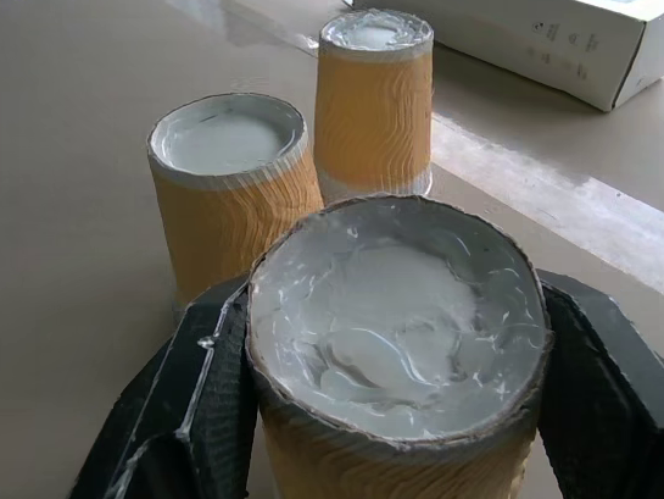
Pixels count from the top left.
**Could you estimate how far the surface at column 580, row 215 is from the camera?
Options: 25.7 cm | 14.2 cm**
25.7 cm

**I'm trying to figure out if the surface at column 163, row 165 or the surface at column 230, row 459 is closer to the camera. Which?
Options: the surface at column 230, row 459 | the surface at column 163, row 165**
the surface at column 230, row 459

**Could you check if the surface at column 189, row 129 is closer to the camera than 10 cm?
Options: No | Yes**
No

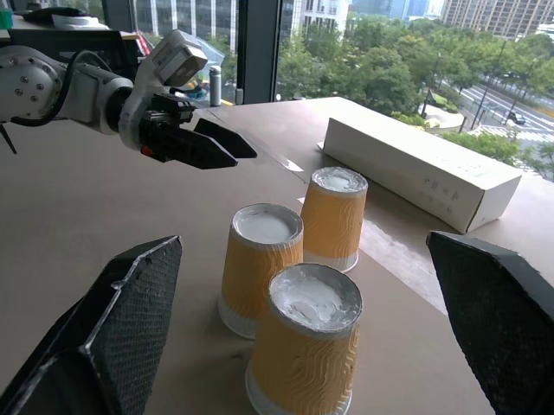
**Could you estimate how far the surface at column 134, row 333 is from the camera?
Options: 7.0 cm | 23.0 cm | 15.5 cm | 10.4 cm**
7.0 cm

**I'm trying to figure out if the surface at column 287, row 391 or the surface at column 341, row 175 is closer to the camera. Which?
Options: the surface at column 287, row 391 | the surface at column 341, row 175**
the surface at column 287, row 391

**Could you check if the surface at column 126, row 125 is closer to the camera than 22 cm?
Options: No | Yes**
No

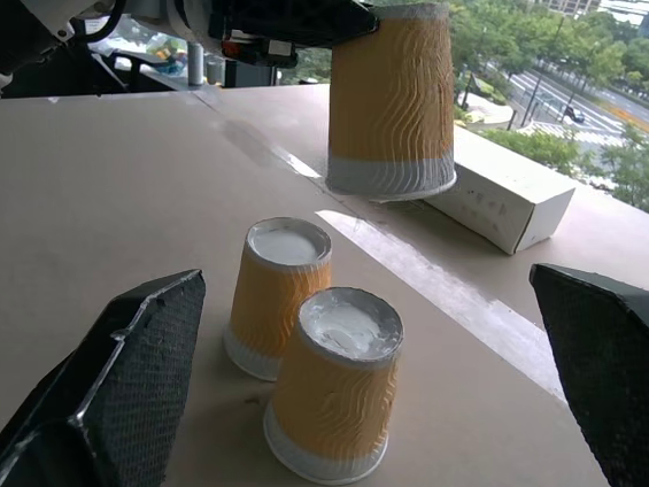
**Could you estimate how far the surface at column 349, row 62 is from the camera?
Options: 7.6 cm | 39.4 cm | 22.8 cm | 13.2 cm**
22.8 cm

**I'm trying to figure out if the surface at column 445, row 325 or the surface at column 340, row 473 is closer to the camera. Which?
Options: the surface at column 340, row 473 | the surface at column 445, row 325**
the surface at column 340, row 473

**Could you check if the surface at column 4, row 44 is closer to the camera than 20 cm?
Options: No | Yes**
No

